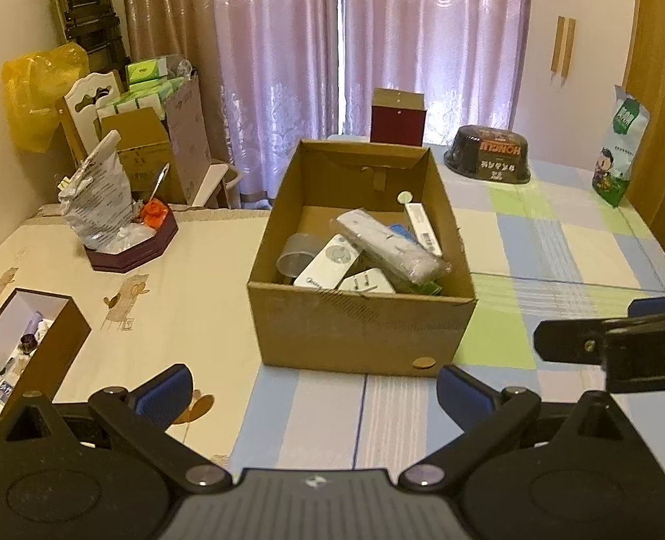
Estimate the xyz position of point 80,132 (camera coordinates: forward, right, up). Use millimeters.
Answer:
(1028, -875, 490)

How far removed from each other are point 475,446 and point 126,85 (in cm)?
165.9

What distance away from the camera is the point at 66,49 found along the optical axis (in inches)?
39.36

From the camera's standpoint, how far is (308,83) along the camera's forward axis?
1.597 m

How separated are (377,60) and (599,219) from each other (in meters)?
1.229

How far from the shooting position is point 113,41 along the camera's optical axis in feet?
4.647

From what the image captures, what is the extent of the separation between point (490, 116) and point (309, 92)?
0.862 metres

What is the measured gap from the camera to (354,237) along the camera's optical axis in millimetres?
451

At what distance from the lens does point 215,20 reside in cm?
136.6

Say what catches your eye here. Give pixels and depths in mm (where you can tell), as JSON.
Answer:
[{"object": "slim white box", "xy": [419, 222], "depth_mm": 506}, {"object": "open cardboard box", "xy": [354, 332], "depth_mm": 361}, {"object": "small open brown box", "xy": [23, 343], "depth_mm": 704}, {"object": "octagonal tray", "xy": [133, 252], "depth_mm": 932}, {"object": "black bowl", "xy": [487, 157], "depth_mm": 727}, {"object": "clear cup", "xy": [296, 257]}]

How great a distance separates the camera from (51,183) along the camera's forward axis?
1275 millimetres

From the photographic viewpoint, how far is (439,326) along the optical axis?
34.6 cm

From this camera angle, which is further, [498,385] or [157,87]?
[157,87]

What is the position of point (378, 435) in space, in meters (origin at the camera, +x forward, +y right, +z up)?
(0.356, 0.049, -0.170)

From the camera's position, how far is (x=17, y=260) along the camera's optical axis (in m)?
0.978

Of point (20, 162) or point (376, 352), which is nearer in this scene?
point (376, 352)

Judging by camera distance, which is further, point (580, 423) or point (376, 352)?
point (376, 352)

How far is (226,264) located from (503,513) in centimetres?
95.6
